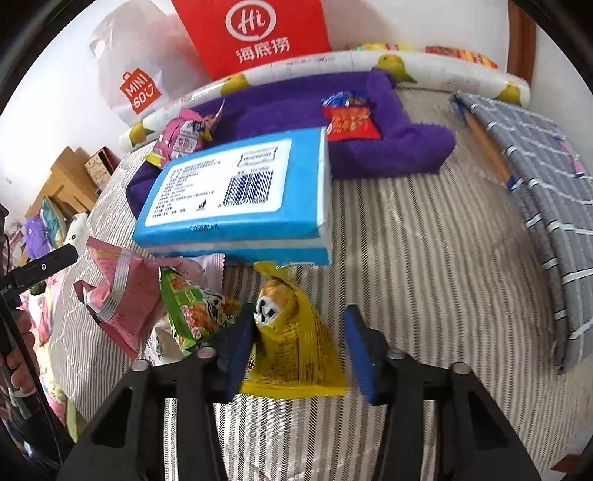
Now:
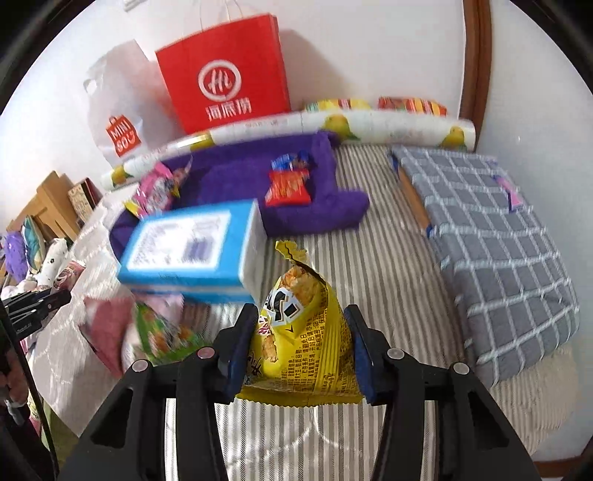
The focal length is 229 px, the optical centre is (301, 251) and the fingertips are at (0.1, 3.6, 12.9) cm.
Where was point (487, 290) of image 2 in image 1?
[576, 257]
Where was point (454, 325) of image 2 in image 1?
[544, 292]
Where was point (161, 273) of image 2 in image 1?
[193, 225]
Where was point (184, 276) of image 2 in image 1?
[228, 227]
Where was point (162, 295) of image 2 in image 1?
[193, 256]
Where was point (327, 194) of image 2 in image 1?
[403, 128]
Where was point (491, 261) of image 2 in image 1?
[574, 226]
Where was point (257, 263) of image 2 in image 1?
[329, 207]
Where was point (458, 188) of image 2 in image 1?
[532, 143]
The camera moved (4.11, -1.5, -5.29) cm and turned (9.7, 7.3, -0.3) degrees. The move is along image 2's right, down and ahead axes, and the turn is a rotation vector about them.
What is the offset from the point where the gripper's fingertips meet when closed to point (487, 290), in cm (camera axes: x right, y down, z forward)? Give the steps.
In image 1: (576, 257)
Lens distortion: too large to triangulate
Estimated depth ≈ 15.4 cm
Right of the camera ≈ 16.9 cm
Down from the camera ≈ 3.5 cm
Offset = (right, down, depth) - fingertips = (16.9, 3.5, 15.4) - (0.1, 3.6, 12.9) = (16.8, -0.1, 2.5) cm
Between the fingers? no
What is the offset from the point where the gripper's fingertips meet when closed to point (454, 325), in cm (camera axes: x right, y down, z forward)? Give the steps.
In image 1: (544, 292)
Lens distortion: too large to triangulate
Estimated depth ≈ 17.2 cm
Right of the camera ≈ 14.4 cm
Down from the camera ≈ 6.9 cm
Offset = (right, down, depth) - fingertips = (14.4, 6.9, 17.2) - (0.1, 3.6, 12.9) = (14.3, 3.3, 4.3) cm
Between the fingers? no
